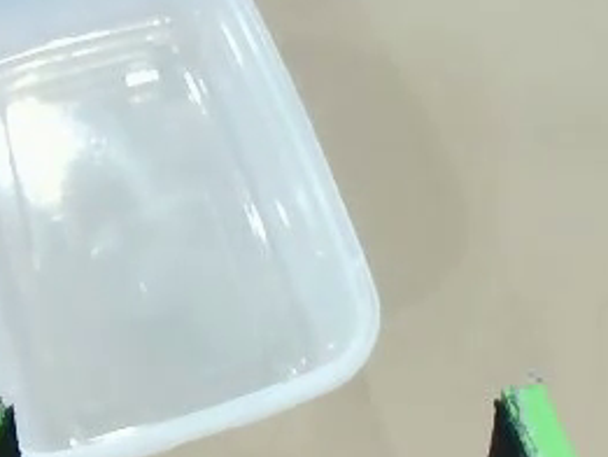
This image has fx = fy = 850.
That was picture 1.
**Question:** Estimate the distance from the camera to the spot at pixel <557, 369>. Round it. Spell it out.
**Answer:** fifty-four centimetres

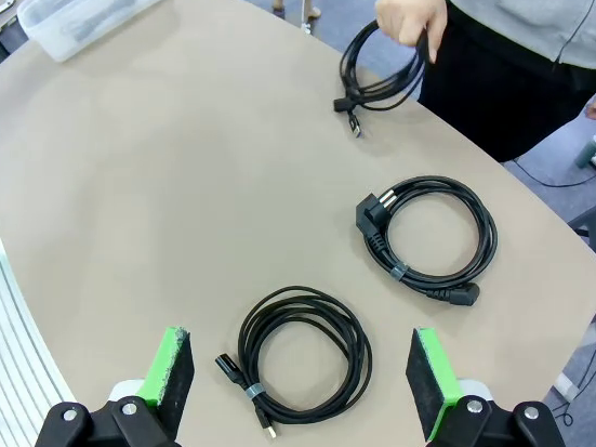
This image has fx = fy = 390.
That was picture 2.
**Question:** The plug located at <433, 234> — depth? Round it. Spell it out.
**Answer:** forty-four centimetres

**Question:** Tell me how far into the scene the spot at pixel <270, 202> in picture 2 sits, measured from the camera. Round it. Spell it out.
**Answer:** forty-seven centimetres

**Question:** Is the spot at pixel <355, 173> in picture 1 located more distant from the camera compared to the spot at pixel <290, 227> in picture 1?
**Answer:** yes

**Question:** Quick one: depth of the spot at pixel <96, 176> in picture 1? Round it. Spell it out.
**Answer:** fifty-five centimetres

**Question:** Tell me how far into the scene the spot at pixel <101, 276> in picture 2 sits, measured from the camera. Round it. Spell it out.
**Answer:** forty-five centimetres

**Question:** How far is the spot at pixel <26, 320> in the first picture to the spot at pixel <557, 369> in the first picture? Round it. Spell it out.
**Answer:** thirty-four centimetres

